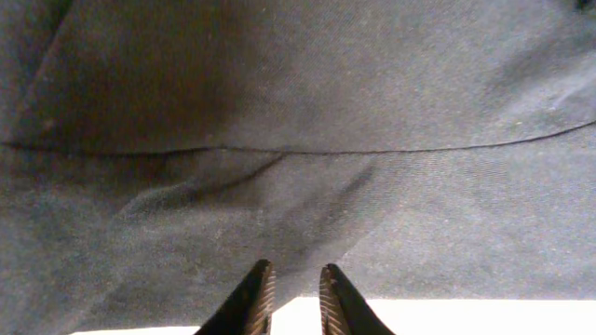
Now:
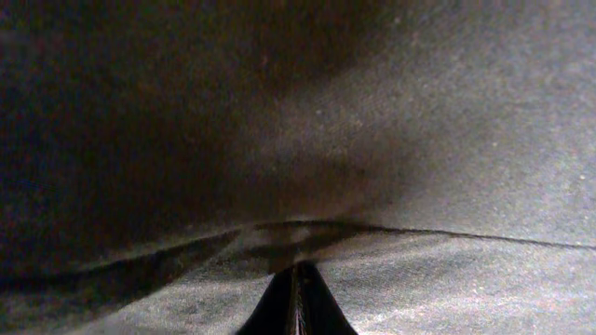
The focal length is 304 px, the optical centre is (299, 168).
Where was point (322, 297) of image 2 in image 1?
on the gripper
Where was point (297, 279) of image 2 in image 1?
on the gripper
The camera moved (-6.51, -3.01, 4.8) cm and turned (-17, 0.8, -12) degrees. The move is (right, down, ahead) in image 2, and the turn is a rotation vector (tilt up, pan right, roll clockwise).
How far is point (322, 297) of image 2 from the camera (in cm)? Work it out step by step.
Same point in image 1: it moves with the camera, so can't triangulate
Depth ≈ 6.8 cm
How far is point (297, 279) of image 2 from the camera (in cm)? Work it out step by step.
Same point in image 1: it moves with the camera, so can't triangulate
Depth ≈ 8.4 cm
